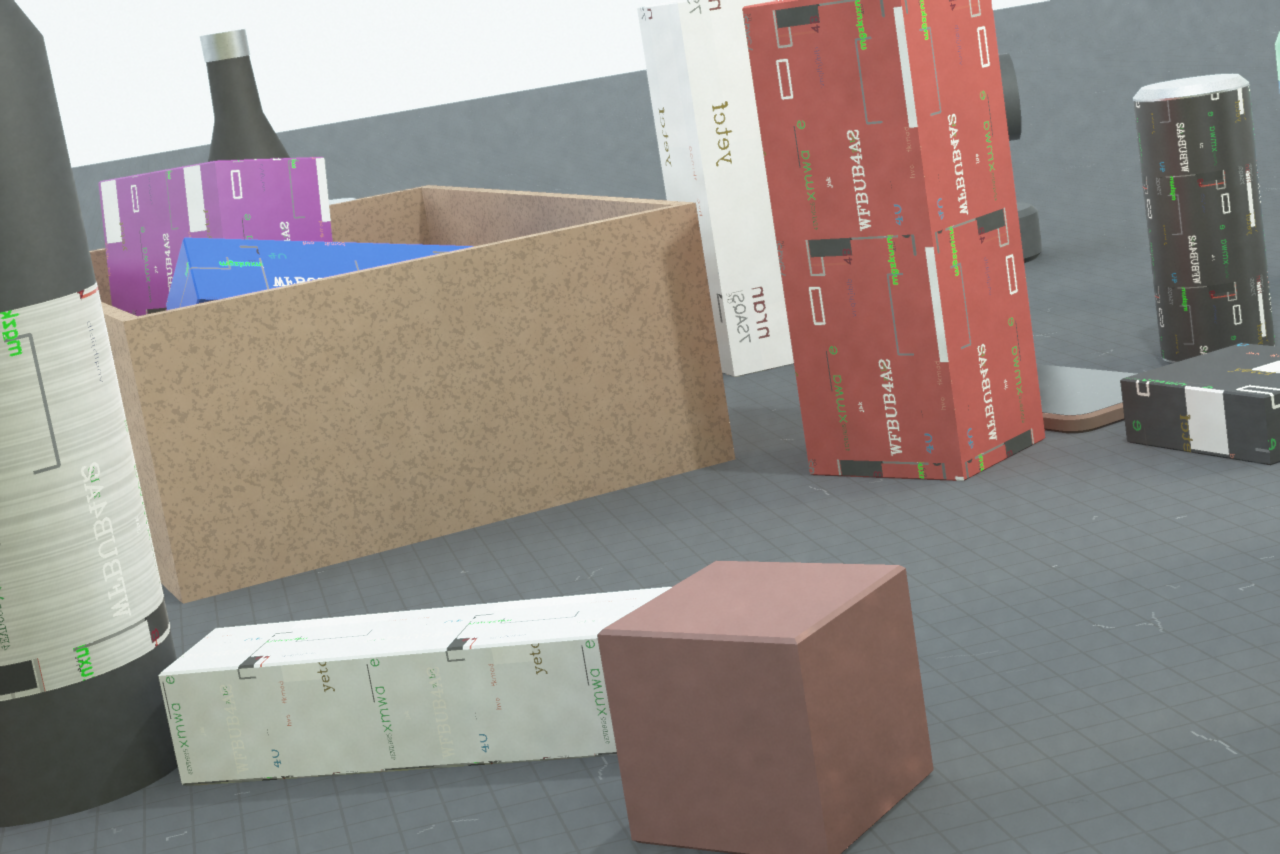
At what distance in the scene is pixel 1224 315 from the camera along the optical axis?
98.7 cm

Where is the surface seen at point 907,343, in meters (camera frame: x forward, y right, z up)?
(0.869, 0.110, 0.034)

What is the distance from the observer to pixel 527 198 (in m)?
1.12

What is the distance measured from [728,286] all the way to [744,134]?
8.3 centimetres

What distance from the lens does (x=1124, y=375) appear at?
3.209 feet

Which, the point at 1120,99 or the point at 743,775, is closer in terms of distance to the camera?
the point at 743,775

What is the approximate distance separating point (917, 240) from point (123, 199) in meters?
0.47

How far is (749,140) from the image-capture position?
3.774 feet

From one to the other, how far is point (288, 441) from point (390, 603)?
0.10m

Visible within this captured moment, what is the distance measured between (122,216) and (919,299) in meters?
0.48

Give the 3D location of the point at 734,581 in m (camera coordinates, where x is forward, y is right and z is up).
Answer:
(0.568, 0.025, -0.042)

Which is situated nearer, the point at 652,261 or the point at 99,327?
the point at 99,327

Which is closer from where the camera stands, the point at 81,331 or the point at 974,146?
the point at 81,331

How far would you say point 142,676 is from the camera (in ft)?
2.17

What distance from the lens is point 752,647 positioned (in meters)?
0.52

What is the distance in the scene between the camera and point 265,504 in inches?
34.88

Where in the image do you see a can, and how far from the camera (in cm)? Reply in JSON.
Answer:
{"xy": [1203, 215], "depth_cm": 97.8}

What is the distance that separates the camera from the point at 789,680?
20.28 inches
